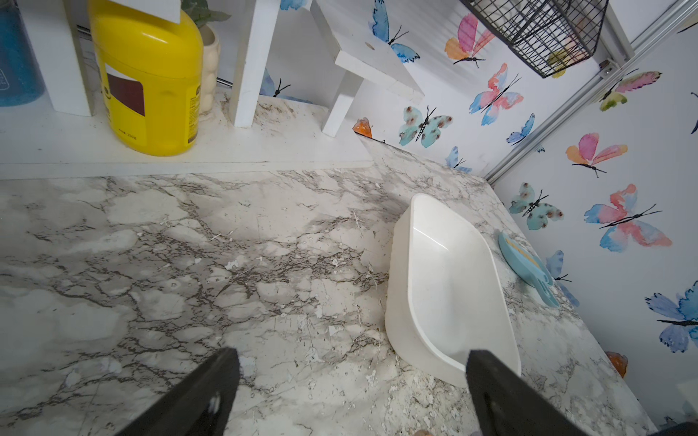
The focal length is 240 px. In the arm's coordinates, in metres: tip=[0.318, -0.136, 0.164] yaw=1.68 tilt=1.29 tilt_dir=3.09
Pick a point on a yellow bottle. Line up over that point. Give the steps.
Yellow bottle: pixel (149, 50)
Spot straight below the gripper: (259, 419)
Offset right in the picture ≈ -0.159 m
Offset up in the picture ≈ 0.181 m
Picture right, in the arm's axes = (cos(yaw), sin(yaw)) = (cos(1.68), sin(1.68)) = (-0.109, 0.994)
Picture up, in the arm's axes = (-sin(yaw), cos(yaw)) = (-0.994, -0.109)
Move = offset right · picture right + offset up · picture up = -0.159 · (-0.109, 0.994) + 0.181 · (-0.994, -0.109) = (-0.163, -0.178) m
Target = tip + move = (0.318, -0.136) + (-0.163, -0.178) = (0.155, -0.314) m
Length of the move = √((-0.163)² + (-0.178)²) = 0.241 m
Lined up before the move (within 0.02 m)? 0.241 ≥ 0.02, so no
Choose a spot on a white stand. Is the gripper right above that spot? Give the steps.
White stand: pixel (260, 21)
Spot straight below the gripper: (259, 419)
Offset right in the picture ≈ -0.111 m
Offset up in the picture ≈ 0.283 m
Picture right, in the arm's axes = (cos(yaw), sin(yaw)) = (cos(1.68), sin(1.68)) = (-0.109, 0.994)
Picture up, in the arm's axes = (-sin(yaw), cos(yaw)) = (-0.994, -0.109)
Move = offset right · picture right + offset up · picture up = -0.111 · (-0.109, 0.994) + 0.283 · (-0.994, -0.109) = (-0.269, -0.141) m
Target = tip + move = (0.318, -0.136) + (-0.269, -0.141) = (0.049, -0.277) m
Length of the move = √((-0.269)² + (-0.141)²) = 0.304 m
Lined up (within 0.02 m)? 0.304 ≥ 0.02, so no
